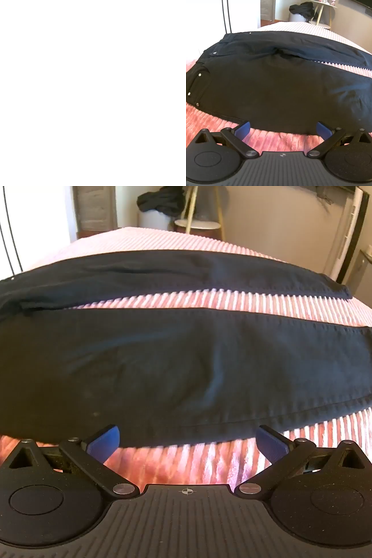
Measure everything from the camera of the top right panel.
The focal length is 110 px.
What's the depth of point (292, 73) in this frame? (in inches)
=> Approximately 11 in.
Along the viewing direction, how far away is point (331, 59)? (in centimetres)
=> The depth is 33 cm.
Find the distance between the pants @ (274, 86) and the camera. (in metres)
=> Its depth is about 0.25 m.
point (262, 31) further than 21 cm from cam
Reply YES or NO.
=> YES
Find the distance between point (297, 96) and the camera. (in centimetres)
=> Close to 23 cm.
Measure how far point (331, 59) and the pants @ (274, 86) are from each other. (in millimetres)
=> The distance is about 231 mm.
